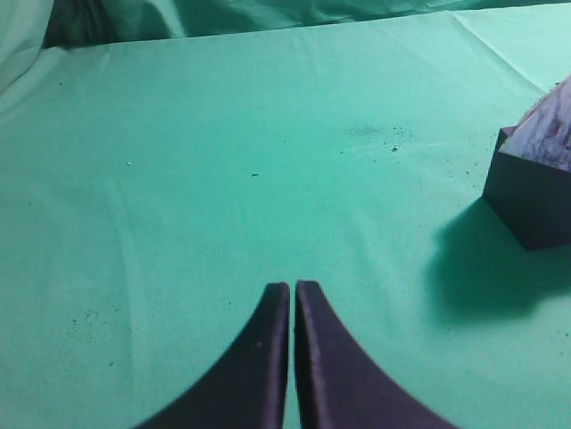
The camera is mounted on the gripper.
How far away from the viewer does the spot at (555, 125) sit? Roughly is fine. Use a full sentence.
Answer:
The spot at (555, 125) appears at a camera distance of 11 inches.
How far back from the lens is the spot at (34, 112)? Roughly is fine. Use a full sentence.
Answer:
The spot at (34, 112) lies at roughly 20 inches from the camera.
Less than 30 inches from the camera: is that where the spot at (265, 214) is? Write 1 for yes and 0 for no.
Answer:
1
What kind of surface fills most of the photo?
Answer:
A smooth green surface with small dark marks
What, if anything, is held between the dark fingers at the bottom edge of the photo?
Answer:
Nothing
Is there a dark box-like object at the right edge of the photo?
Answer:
Yes
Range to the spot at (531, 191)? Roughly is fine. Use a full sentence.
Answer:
The camera depth at the spot at (531, 191) is 12 inches.
